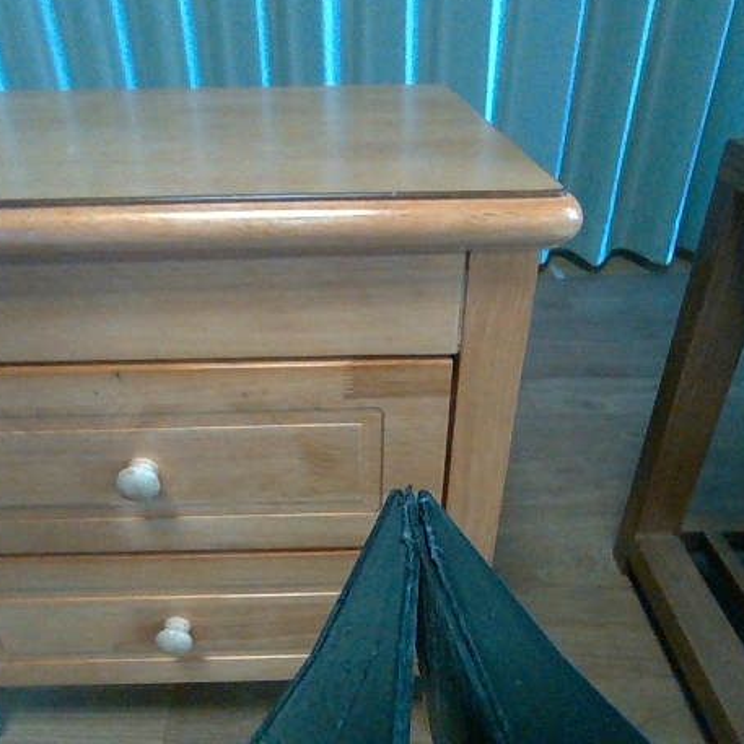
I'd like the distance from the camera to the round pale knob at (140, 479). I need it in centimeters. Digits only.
37.8
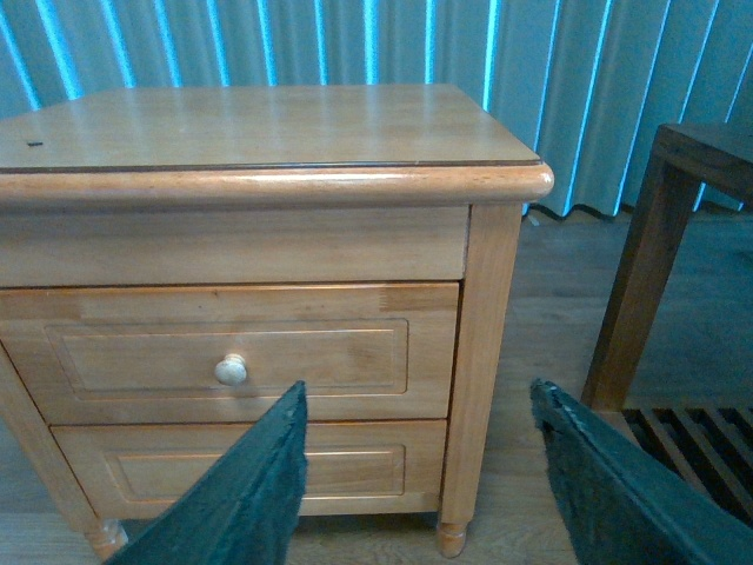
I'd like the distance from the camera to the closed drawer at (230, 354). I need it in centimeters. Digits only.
39.1
